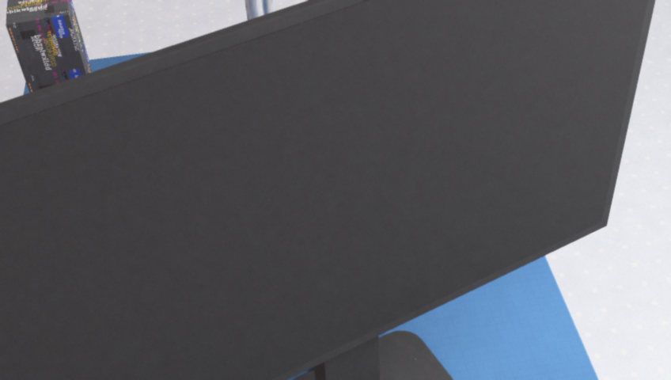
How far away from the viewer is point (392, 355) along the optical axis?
0.930 meters

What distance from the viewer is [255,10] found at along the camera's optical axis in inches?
39.48

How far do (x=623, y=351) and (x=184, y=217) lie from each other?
1.539 meters

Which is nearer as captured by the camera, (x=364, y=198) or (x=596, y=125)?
(x=364, y=198)

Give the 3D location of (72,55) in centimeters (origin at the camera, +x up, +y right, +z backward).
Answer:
(17.0, -33.3, -113.7)

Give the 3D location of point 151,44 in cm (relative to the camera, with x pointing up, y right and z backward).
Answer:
(46.4, -58.8, -287.5)

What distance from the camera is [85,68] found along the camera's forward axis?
115.7 cm

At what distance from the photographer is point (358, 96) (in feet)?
1.969

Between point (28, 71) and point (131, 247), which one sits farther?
point (28, 71)

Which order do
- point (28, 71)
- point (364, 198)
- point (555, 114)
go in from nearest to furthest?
1. point (364, 198)
2. point (555, 114)
3. point (28, 71)

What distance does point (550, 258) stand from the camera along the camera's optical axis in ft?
6.946

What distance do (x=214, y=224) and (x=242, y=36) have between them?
14.1 centimetres

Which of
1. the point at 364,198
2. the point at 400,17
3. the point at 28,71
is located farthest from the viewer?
the point at 28,71

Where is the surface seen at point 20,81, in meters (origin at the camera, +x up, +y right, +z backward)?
(0.335, -0.968, -2.766)

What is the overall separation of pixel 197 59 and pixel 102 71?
0.179 feet

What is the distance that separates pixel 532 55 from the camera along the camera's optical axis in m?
0.663

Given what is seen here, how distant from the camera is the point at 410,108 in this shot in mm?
632

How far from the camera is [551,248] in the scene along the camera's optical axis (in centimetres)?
83.9

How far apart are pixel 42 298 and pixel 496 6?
35.6 centimetres

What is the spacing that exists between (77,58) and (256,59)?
2.194 feet

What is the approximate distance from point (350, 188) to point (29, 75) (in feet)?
2.129

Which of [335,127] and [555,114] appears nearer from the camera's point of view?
[335,127]

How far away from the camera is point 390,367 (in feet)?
3.015
